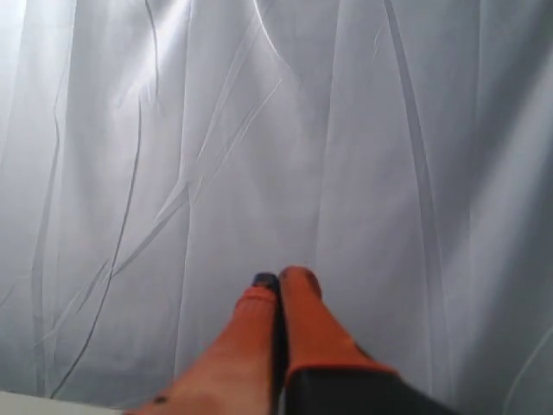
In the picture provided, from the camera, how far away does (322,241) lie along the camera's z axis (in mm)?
771

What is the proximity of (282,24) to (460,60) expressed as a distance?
32.0 centimetres

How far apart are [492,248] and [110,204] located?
27.51 inches

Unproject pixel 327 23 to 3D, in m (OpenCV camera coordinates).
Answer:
(0.095, -0.301, 0.777)

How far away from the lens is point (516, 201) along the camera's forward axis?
71.5 centimetres

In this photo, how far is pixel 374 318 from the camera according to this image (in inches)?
29.78

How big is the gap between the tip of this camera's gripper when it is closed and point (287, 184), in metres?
0.663

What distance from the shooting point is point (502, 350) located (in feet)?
2.384

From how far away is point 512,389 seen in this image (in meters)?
0.723

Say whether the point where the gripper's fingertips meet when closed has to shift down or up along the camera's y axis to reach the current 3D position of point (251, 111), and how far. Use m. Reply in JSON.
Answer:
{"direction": "up", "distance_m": 0.179}

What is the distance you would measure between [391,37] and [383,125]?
0.513ft

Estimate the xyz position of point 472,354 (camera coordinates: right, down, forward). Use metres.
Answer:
(0.335, 0.282, 0.733)

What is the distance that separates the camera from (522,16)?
2.389 ft

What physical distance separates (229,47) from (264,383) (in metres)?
0.795

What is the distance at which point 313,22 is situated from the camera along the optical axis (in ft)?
2.561

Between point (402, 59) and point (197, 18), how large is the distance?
38.7 cm

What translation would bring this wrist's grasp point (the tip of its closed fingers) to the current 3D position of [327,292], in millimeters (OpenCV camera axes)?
(93, 152, 649)

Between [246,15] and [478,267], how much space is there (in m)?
0.611

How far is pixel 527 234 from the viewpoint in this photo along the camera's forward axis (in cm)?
72.0

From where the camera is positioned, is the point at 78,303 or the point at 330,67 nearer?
the point at 330,67

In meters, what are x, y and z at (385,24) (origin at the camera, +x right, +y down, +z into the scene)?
(0.196, -0.293, 0.762)

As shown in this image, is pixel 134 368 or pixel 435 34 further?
pixel 134 368

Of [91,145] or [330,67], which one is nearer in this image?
[330,67]

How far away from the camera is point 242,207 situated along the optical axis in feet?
2.598

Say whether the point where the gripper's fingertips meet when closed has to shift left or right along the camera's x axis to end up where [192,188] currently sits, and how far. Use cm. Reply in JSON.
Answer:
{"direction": "left", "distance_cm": 15.9}
